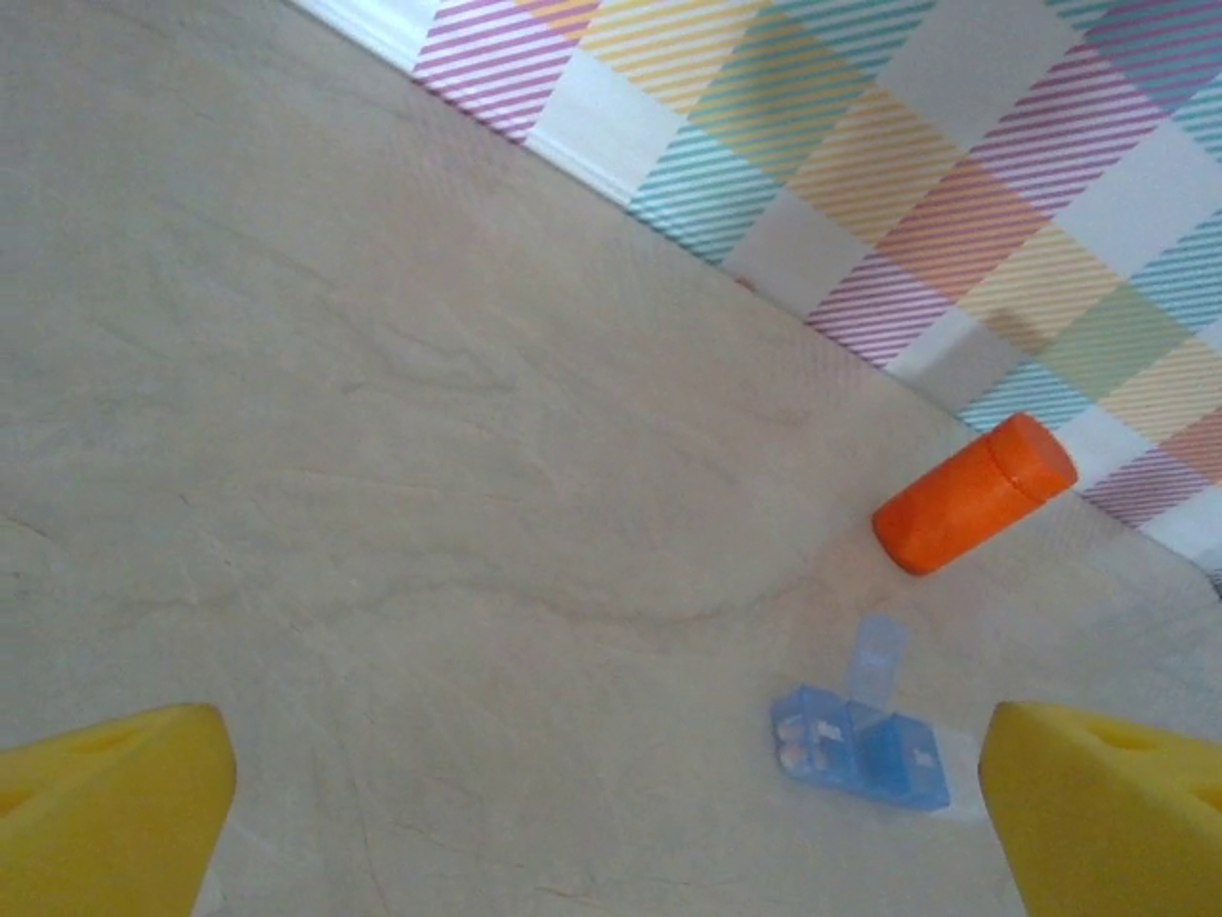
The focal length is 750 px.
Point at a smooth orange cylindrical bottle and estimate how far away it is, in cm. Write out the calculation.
Location: (1003, 476)
Endpoints: (889, 552), (1054, 442)
Size in pixels = sqrt((1054 - 889)**2 + (552 - 442)**2) = 198 px
Real size ~ 11.3 cm
Depth = focal length * real size / size in pixels = 750 * 11.3 / 198 = 42.8 cm
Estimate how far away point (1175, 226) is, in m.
0.537
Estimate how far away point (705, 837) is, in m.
0.287
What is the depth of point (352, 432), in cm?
31.0
